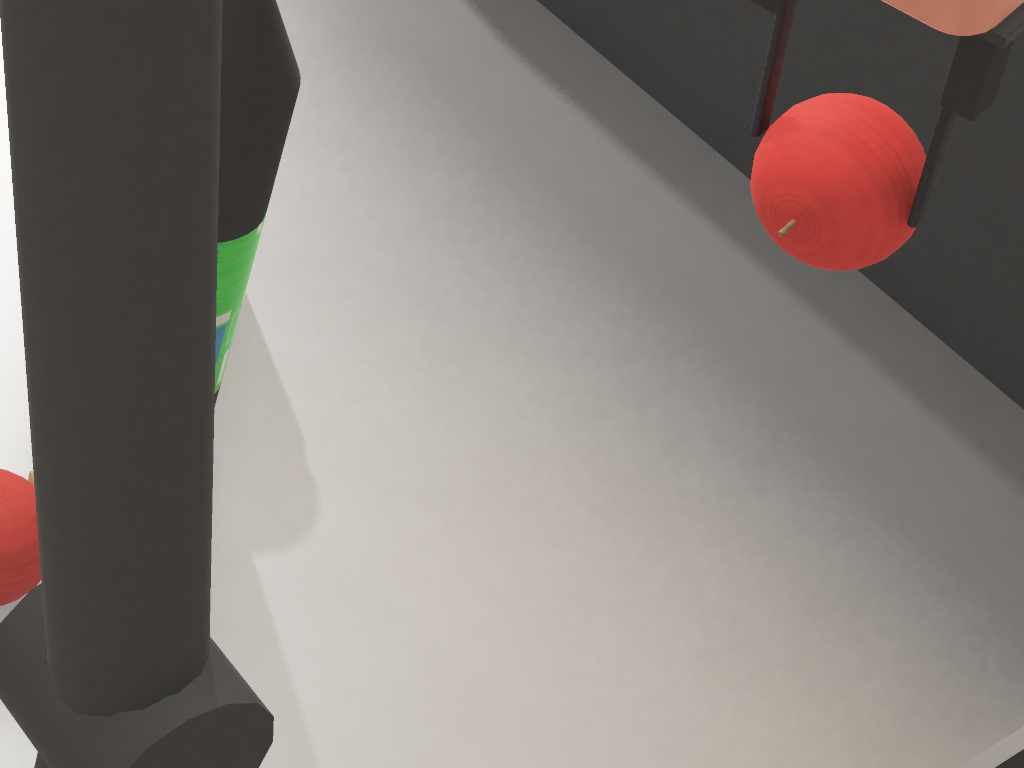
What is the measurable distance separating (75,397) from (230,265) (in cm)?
44.2

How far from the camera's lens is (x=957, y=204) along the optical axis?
144.7 centimetres

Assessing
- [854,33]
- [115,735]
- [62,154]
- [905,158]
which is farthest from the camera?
[854,33]

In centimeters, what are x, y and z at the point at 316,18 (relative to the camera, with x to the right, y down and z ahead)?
(-14.0, -26.2, 157.2)

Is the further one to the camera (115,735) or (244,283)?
(244,283)

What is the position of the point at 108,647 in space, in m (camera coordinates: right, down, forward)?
(-0.139, 0.090, 0.752)

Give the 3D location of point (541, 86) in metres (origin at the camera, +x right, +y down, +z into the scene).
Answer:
(0.021, -0.216, 1.589)

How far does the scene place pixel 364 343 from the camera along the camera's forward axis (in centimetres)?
130.7

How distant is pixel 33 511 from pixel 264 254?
1.115 feet

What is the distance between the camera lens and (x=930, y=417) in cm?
141.4

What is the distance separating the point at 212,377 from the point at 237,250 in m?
0.41

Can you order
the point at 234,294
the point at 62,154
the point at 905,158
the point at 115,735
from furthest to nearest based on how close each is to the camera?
the point at 234,294 → the point at 905,158 → the point at 115,735 → the point at 62,154

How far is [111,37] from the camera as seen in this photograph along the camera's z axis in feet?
1.83

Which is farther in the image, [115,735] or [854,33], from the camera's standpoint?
[854,33]

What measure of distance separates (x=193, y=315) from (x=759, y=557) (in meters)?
0.67

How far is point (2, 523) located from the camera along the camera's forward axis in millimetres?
1031

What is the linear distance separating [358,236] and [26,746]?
18.65 inches

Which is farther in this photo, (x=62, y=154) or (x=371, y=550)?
(x=371, y=550)

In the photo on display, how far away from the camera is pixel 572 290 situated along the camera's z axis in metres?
1.41

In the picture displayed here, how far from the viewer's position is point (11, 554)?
1.03m

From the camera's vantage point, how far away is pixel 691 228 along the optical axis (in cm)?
150.3

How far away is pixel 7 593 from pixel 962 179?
706 millimetres

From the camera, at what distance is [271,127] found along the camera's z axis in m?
1.05
